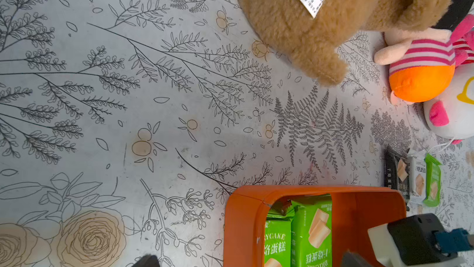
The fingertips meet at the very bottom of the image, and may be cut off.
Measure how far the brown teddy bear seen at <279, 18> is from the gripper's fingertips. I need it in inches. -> Distance is 6.7 inches.
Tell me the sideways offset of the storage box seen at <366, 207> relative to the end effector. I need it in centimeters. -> Maybe 15.0 centimeters right.
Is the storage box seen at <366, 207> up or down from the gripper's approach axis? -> Move down.
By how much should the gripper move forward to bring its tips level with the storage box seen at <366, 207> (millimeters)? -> Roughly 127 millimeters.
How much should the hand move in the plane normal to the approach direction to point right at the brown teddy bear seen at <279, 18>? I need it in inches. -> Go 1.1 inches right and 4.1 inches up.
